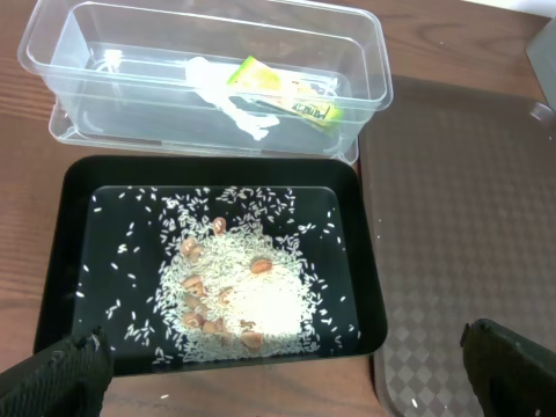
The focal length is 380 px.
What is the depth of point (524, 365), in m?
0.070
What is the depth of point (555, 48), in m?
0.528
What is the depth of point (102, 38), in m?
0.406
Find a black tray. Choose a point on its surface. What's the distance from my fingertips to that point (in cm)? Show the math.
Where the fingertips would meet: at (280, 342), depth ≈ 9.5 cm
Black tray: at (100, 177), depth ≈ 35.7 cm
Ahead = object depth - fingertip depth = 35.7 - 9.5 = 26.2 cm
Right of the fingertips ≈ -17.4 cm
Down from the fingertips ≈ -6.4 cm
Total distance = √(ahead² + right² + down²) = √(26.2² + (-17.4)² + (-6.4)²) = 32.1 cm
